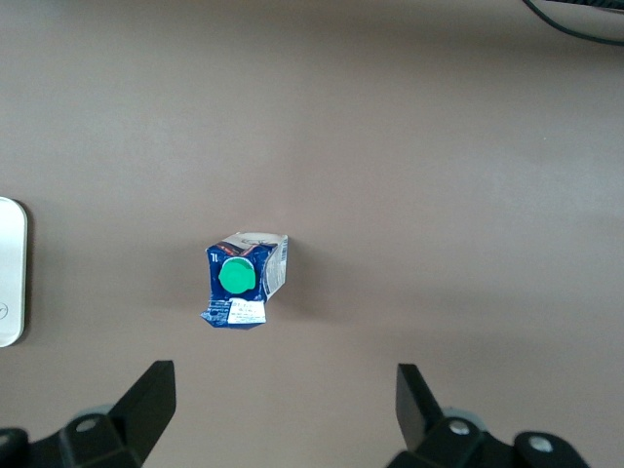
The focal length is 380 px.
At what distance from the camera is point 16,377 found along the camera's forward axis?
56.2 centimetres

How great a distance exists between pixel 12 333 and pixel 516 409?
2.479 feet

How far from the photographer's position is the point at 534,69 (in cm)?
52.1

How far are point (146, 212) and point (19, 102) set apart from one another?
0.23 metres

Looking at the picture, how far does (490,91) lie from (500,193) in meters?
0.14

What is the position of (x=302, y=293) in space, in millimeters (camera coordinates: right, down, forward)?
(-17, 85, 549)

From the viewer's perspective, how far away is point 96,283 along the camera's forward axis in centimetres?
55.0

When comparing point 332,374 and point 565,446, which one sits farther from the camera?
point 332,374

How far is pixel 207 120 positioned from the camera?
1.734 feet

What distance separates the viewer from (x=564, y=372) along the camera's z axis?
0.56 metres

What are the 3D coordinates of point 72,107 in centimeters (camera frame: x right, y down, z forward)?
(-34.2, -18.1, 52.8)

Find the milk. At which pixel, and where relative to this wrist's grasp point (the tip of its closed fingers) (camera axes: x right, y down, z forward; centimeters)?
[240, 281], offset (-5.7, -1.8, 18.2)

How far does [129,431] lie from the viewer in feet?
0.37

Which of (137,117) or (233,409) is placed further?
(233,409)

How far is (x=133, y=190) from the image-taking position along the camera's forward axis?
53.8 cm

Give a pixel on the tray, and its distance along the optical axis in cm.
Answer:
(8, 273), 54.0 cm

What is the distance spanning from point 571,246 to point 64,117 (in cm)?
74.9

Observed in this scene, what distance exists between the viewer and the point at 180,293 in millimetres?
550
